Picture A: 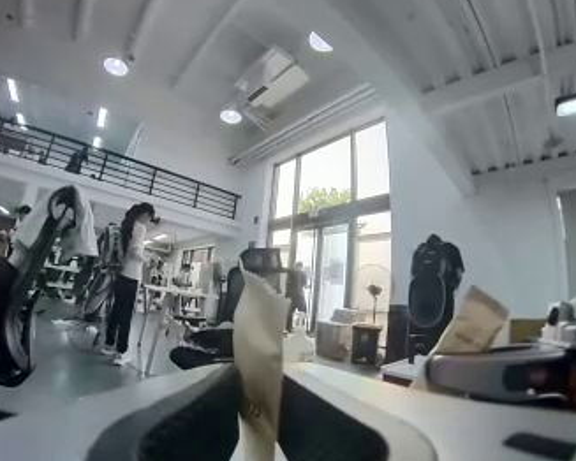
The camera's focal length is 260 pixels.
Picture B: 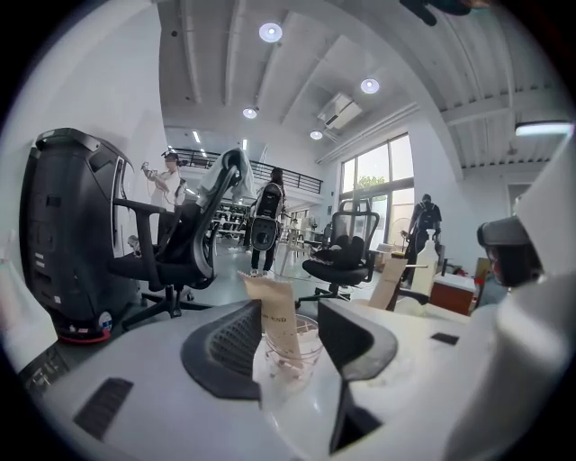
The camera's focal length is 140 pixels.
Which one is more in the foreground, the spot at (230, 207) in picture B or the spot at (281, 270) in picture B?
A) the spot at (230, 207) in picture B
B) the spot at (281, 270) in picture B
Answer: B
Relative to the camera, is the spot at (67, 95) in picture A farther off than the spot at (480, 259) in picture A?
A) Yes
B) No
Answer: A
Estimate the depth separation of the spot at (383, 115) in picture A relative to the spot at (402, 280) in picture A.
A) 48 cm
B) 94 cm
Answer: B
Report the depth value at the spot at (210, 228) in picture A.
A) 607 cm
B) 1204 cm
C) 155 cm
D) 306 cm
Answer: A
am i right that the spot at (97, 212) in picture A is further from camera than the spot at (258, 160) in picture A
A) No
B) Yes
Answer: A
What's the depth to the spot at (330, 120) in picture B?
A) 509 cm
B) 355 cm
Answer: B
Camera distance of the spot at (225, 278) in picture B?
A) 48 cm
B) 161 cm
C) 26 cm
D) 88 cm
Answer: B
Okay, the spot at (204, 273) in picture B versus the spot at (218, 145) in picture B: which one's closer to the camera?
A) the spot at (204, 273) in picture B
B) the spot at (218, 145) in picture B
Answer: A
